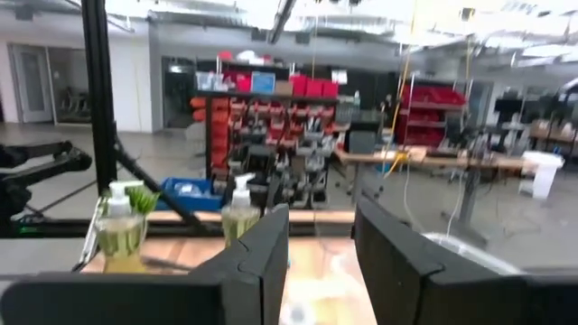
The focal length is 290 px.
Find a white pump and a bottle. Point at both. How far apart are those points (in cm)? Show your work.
White pump: at (119, 201), depth ~ 39.7 cm
Bottle: at (121, 226), depth ~ 39.1 cm
Difference across the image ~ 3.3 cm
Depth difference = 39.7 - 39.1 = 0.6 cm
Total distance = sqrt(difference across the image**2 + depth difference**2) = sqrt(3.3**2 + 0.6**2) = 3.4 cm
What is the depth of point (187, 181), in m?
2.682
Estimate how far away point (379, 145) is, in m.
2.657
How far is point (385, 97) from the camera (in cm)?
509.3
